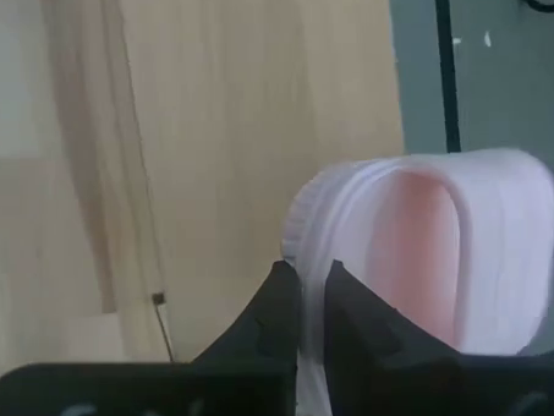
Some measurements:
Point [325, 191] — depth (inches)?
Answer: 4.5 in
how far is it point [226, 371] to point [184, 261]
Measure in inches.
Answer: 9.0 in
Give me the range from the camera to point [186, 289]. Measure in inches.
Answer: 10.2 in
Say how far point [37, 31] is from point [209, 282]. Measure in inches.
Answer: 10.8 in
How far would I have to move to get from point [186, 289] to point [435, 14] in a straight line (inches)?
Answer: 69.0 in
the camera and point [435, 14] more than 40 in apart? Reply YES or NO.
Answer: YES
